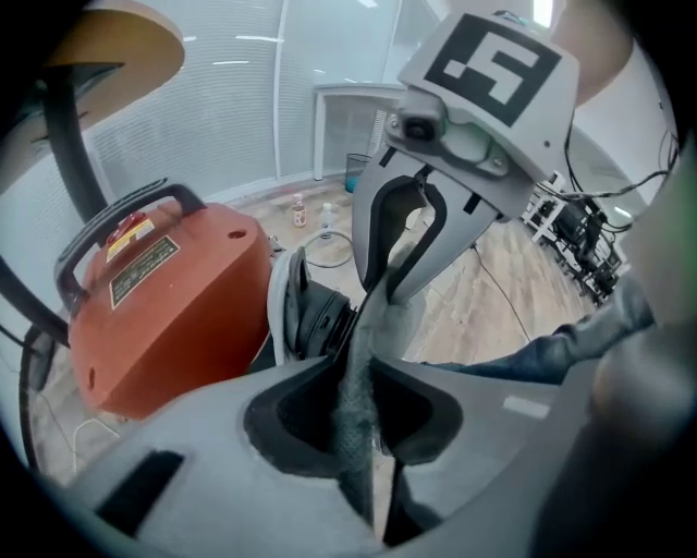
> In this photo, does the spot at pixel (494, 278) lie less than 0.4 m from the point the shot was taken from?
No
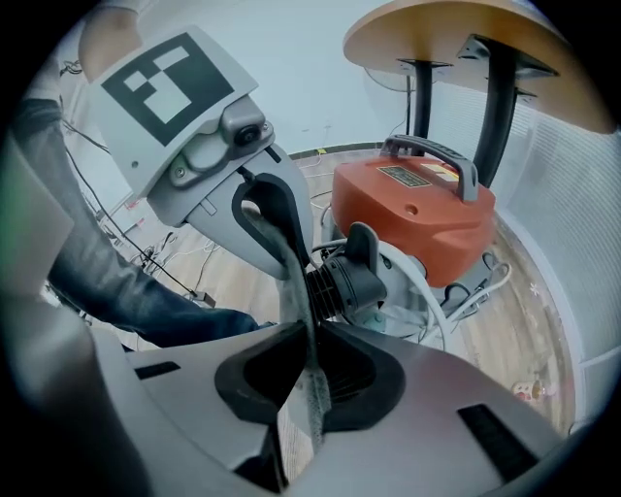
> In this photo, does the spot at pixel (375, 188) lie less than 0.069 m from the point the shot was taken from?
No
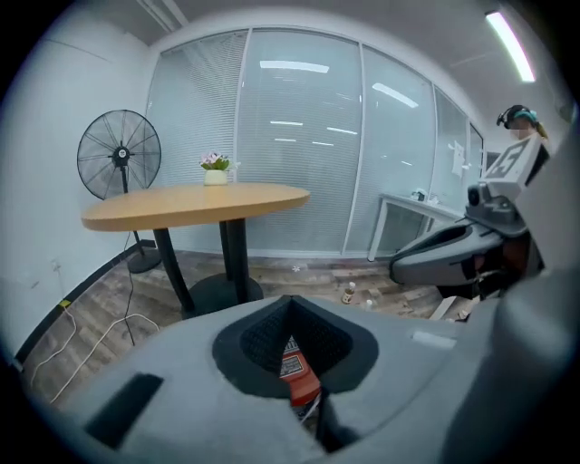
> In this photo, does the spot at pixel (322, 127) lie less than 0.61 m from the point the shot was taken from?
No
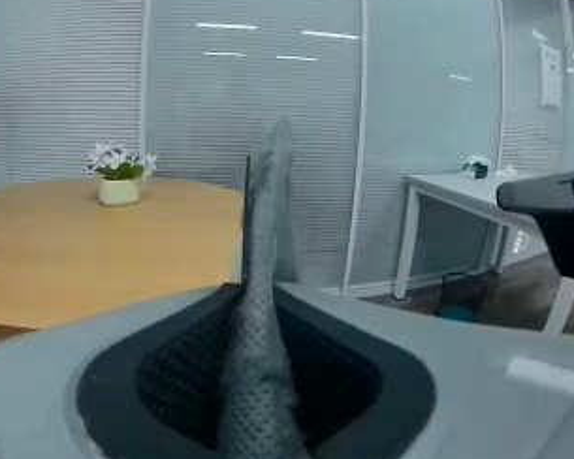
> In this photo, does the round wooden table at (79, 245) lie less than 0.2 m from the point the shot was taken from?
No
